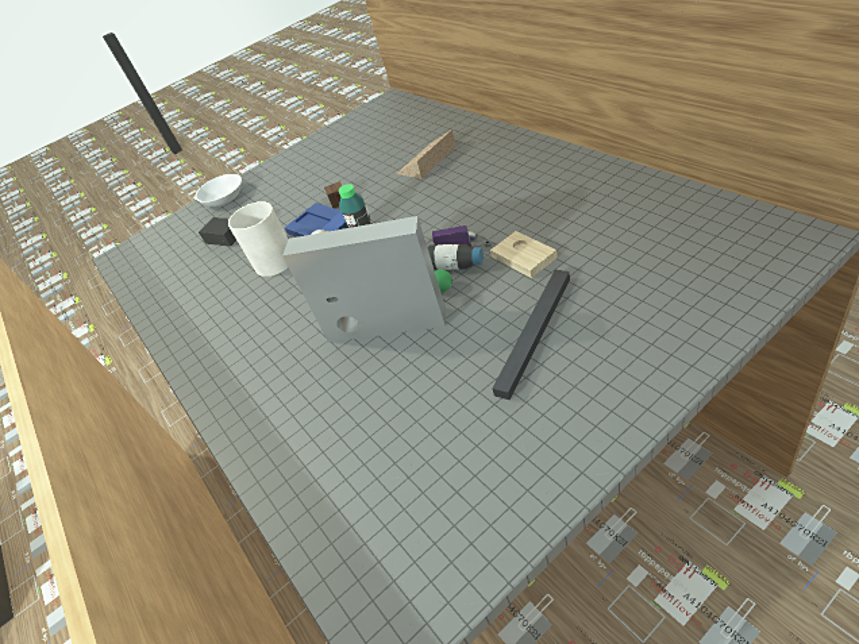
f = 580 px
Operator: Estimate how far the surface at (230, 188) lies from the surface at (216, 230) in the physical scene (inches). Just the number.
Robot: 9.4
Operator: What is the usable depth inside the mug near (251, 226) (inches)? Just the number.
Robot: 4.6
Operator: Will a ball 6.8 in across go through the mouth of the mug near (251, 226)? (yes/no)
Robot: no
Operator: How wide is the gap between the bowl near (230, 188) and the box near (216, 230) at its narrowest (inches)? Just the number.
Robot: 3.1
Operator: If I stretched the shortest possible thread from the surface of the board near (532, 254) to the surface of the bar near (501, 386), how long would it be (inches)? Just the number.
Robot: 1.3
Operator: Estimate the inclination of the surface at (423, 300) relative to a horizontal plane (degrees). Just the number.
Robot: 90
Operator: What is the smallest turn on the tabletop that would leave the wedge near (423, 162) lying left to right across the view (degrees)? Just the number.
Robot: 53
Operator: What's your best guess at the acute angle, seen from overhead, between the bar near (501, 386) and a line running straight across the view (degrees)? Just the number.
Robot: 62
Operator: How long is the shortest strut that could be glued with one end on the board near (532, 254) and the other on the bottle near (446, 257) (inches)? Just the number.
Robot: 0.6
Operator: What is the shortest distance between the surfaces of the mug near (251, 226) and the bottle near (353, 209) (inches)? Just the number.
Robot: 4.9
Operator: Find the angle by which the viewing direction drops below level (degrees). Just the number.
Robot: 43
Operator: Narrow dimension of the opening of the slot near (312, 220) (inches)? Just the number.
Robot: 1.5
